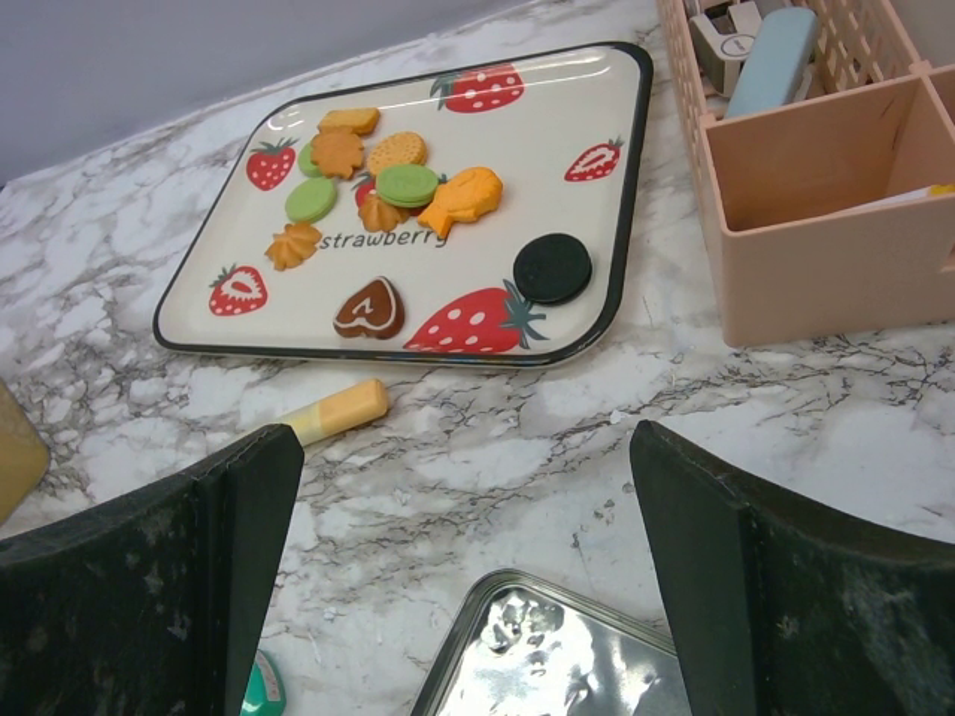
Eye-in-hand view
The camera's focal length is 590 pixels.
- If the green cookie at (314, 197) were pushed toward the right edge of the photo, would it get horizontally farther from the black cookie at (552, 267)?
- No.
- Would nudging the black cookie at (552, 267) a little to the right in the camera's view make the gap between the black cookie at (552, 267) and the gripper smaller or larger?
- Larger.
